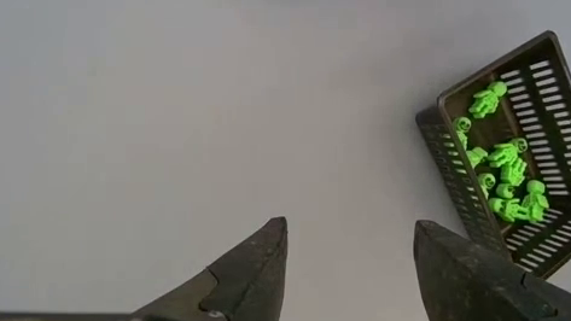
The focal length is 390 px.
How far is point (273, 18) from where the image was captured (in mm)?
275

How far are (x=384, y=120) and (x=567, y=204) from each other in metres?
0.174

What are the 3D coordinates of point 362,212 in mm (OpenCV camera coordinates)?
(59, 40, 294)

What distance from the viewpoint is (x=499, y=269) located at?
0.071m

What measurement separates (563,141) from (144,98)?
311 millimetres

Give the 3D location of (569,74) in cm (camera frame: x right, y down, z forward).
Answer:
(20.5, -6.3, 27.3)

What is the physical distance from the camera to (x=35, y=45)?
23.8 cm

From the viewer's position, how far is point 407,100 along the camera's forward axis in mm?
302

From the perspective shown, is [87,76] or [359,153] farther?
[359,153]

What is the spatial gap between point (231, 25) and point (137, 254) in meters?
0.162

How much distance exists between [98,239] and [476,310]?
0.235m

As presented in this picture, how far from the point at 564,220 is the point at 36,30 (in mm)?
403

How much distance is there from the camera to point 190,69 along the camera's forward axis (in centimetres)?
26.1

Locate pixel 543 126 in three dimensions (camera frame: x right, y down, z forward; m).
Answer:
(0.206, -0.027, 0.301)

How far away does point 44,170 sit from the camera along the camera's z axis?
0.239 meters

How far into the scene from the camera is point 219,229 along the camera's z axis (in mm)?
267

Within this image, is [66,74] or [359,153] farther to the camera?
[359,153]

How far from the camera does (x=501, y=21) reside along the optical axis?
32.3cm

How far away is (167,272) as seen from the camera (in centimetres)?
25.8

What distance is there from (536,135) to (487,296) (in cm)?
30.2

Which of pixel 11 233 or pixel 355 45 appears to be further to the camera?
pixel 355 45
